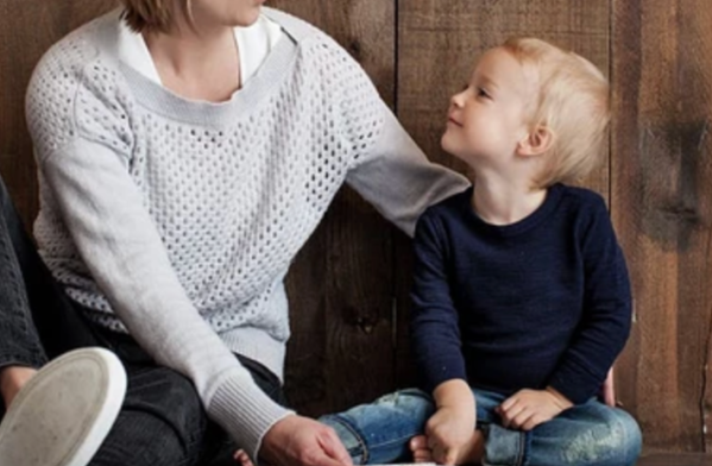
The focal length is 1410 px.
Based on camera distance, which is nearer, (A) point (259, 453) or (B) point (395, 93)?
(A) point (259, 453)

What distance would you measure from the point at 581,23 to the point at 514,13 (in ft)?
0.30

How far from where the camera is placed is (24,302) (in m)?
1.44

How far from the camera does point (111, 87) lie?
5.37 ft

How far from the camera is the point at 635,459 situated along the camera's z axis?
1.70 meters

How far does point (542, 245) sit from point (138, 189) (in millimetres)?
498

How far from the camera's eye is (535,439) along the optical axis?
5.34ft

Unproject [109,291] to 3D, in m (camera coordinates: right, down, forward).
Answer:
(-0.26, 0.06, 1.53)

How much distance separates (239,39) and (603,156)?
1.67 feet

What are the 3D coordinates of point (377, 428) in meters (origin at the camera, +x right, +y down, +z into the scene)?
(0.03, 0.23, 1.65)

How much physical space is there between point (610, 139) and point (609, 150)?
0.05 feet

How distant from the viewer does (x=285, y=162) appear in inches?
67.3

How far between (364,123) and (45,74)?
39 cm

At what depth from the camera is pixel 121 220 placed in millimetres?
1552

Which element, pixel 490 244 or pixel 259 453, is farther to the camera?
pixel 490 244

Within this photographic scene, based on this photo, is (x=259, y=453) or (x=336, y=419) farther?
(x=336, y=419)

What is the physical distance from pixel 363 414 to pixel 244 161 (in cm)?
33

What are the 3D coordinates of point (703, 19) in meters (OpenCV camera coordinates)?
(0.46, -0.28, 1.84)

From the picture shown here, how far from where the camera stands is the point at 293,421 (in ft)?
4.40

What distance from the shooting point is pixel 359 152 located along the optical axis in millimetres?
1765

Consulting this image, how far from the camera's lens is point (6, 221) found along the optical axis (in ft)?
4.94
